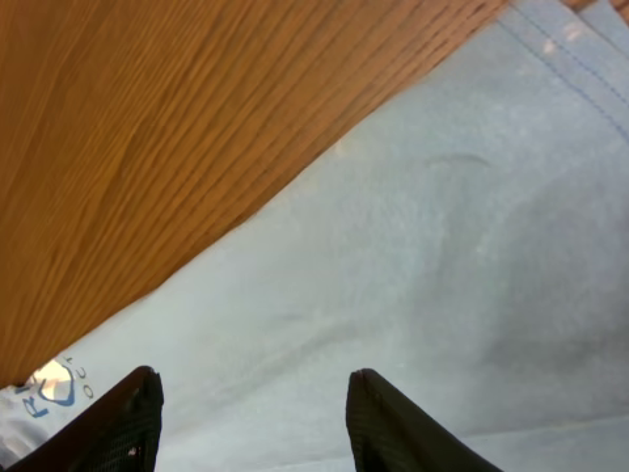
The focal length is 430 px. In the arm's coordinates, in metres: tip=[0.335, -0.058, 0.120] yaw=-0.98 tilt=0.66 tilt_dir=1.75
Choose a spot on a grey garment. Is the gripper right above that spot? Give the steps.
Grey garment: at (454, 262)
Going straight down, the gripper lands at: (414, 269)
Gap right in the picture ≈ 0.016 m
Gap up in the picture ≈ 0.006 m
Picture right, in the arm's axes = (cos(yaw), sin(yaw)) = (cos(-0.98), sin(-0.98)) = (0.557, -0.830)
Picture up, in the arm's axes = (-sin(yaw), cos(yaw)) = (0.830, 0.557)
Move = gap right · picture right + gap up · picture up = 0.016 · (0.557, -0.830) + 0.006 · (0.830, 0.557) = (0.014, -0.010) m
Target = tip + move = (0.335, -0.058) + (0.014, -0.010) = (0.349, -0.068) m
Length of the move = √(0.014² + (-0.010)²) = 0.017 m
Lined up (within 0.02 m)? 0.017 < 0.02, so yes
